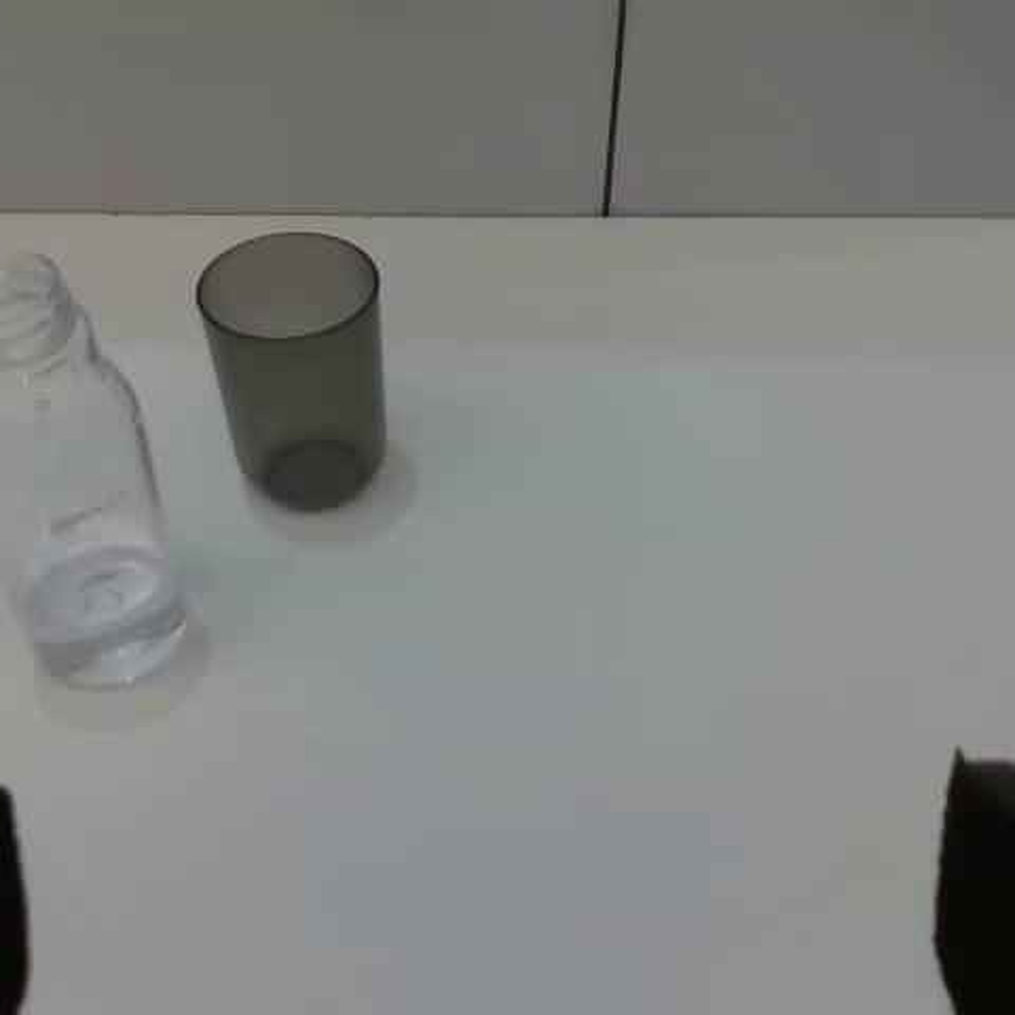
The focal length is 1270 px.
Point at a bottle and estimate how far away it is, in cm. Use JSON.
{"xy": [43, 428], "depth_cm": 38.3}
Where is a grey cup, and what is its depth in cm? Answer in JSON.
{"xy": [286, 301], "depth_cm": 51.9}
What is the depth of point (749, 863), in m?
0.412
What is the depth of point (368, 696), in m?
0.464
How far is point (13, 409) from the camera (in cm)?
37.8
